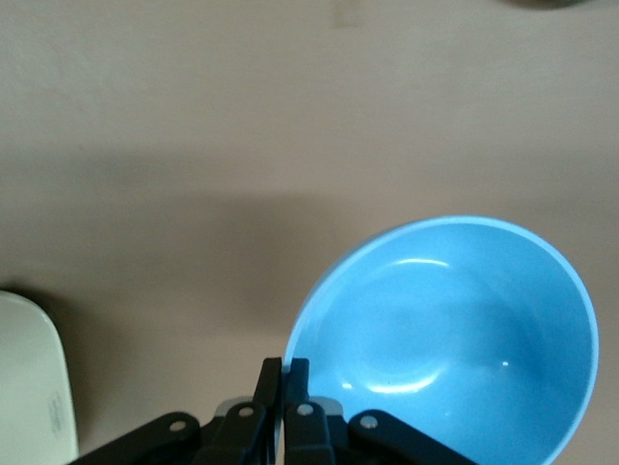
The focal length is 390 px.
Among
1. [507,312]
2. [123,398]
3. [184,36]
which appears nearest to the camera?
[507,312]

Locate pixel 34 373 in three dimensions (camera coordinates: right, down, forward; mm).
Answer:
(-247, 127, 343)

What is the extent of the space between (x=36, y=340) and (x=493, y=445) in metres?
0.379

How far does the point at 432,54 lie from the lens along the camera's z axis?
0.322m

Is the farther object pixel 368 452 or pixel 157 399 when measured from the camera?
pixel 157 399

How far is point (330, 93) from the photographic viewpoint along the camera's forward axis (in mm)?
328

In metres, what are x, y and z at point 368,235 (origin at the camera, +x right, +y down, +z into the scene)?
(0.056, 0.003, 0.367)

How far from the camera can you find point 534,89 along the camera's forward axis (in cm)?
33.2

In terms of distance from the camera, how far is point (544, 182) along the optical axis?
0.358m

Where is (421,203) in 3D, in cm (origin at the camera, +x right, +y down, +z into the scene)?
(10.5, -2.7, 36.0)

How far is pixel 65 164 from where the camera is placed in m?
0.341

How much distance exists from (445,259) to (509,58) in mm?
242

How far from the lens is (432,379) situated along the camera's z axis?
191mm

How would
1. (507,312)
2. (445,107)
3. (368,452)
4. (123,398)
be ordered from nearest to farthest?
1. (368,452)
2. (507,312)
3. (445,107)
4. (123,398)

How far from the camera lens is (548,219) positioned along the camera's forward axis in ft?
1.211

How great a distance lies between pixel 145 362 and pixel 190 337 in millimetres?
59

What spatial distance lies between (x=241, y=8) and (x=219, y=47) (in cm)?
3.4

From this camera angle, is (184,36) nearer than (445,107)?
Yes

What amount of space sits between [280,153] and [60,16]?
20.4cm

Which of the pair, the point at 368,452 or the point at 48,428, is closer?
the point at 368,452

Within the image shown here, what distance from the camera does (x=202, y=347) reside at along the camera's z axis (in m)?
0.400

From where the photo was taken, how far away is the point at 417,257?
17.9 centimetres

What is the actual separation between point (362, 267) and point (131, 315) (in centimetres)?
29.9
